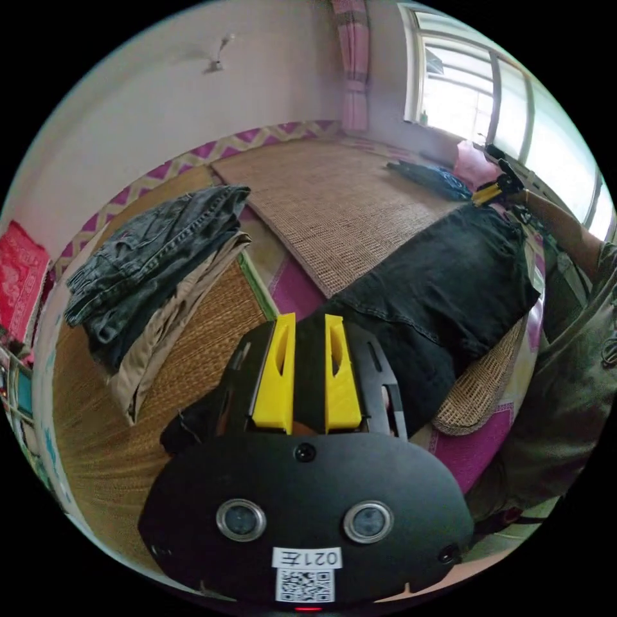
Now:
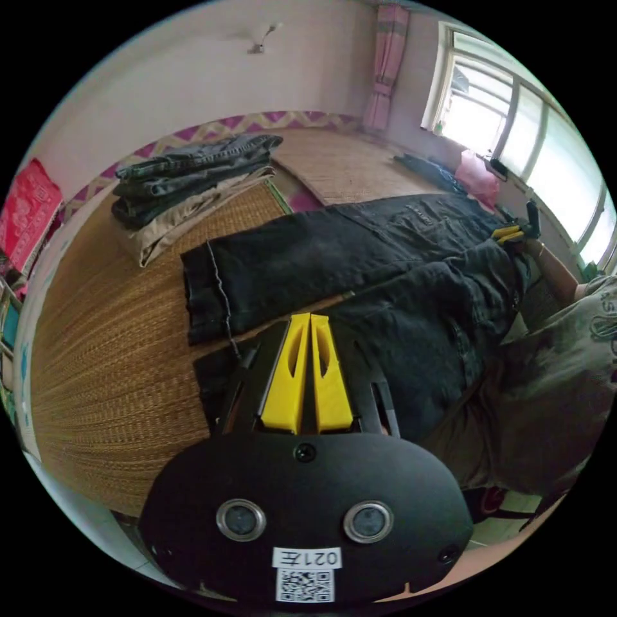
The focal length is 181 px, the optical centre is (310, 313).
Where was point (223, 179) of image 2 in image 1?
[183, 277]
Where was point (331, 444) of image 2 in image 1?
on the gripper
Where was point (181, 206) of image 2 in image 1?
[142, 340]
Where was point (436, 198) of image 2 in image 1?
[451, 224]
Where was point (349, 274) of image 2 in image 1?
hidden
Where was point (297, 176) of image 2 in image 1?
[279, 234]
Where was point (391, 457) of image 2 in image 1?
on the gripper
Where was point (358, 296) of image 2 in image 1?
moved
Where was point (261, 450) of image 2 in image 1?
on the gripper
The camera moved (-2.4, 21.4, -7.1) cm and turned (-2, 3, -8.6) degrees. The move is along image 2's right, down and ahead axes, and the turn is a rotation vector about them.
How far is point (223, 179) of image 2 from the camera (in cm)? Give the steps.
Same point in image 1: (183, 277)
Lens distortion: too large to triangulate
Depth ≈ 33.8 cm
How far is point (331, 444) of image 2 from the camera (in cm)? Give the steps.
Same point in image 1: it moves with the camera, so can't triangulate
Depth ≈ 4.8 cm
